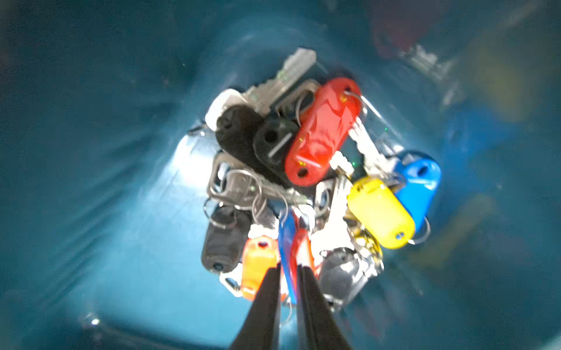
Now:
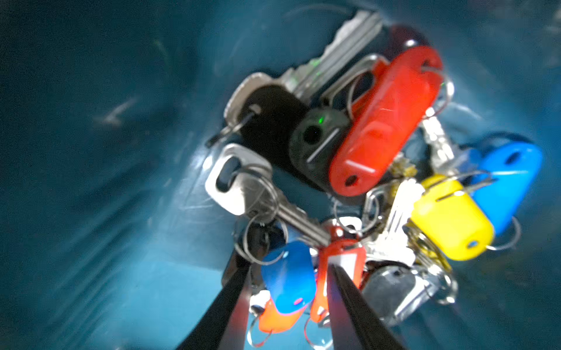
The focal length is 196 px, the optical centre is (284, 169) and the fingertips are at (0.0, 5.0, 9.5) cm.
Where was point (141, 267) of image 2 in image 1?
[126, 232]
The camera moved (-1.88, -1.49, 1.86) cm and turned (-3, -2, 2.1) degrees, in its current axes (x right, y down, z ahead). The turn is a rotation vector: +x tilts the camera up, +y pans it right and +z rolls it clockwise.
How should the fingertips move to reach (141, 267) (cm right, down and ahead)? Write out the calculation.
In image 1: (126, 232)
Lens distortion: small
Corrected for the turn = (126, 232) rotated by (3, 2, -2.1) degrees = (141, 225)
Disparity in y = 225 - 267 = -42 px
Pixels from centre = 225 - 169 = 56 px
Depth = (focal length * move down - pixels from centre * move ahead) / disparity = (196 * (-1.49) - 56 * 1.86) / (-42) = (-292.04 - 104.16) / (-42) = -396.2 / (-42) = 9.4 cm
Right of the camera ~ -6.9 cm
Down from the camera ~ 4.4 cm
Offset = (right, down, depth) - fingertips = (-6.9, 4.4, 9.4) - (0.0, 5.0, 9.5) = (-6.9, -0.6, -0.1) cm
Would the fingertips close on that exact spot? no
